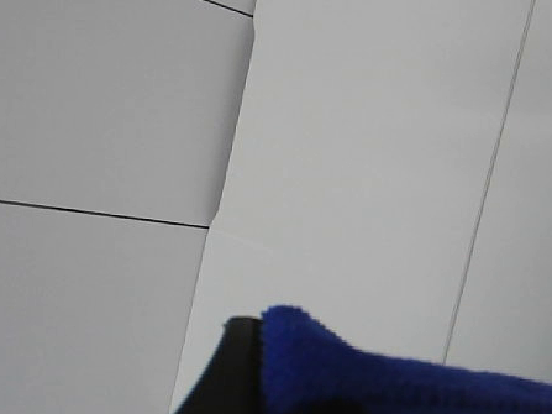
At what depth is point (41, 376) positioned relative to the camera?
106.0 centimetres

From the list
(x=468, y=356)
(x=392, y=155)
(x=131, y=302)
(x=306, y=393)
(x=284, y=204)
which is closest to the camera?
(x=306, y=393)

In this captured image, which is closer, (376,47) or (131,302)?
(376,47)

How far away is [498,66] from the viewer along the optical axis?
642mm

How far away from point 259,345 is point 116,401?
1.132 metres

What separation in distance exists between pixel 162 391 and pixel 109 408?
10.2 centimetres

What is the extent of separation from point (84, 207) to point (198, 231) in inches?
8.66

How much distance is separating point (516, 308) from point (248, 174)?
0.560 metres

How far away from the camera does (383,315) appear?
73.6cm

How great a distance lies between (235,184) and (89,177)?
0.825 feet

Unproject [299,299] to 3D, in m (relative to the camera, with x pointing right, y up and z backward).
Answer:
(0.034, -0.134, -0.883)

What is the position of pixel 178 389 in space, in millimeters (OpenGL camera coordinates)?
(-189, -354, -1183)

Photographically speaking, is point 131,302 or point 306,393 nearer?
point 306,393

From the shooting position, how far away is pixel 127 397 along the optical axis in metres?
1.149

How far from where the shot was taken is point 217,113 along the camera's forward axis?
1.112m

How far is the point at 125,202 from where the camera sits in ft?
3.506

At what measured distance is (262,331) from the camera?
0.107 meters

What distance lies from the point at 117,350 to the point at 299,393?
110.0 centimetres

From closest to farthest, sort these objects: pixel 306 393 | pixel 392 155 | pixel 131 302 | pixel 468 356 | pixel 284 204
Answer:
pixel 306 393
pixel 468 356
pixel 392 155
pixel 284 204
pixel 131 302

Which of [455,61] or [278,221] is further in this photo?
[278,221]

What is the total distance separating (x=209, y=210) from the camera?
115.3 centimetres

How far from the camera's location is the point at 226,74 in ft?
3.619

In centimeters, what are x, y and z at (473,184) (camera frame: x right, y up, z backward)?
(20.8, 2.4, -65.0)
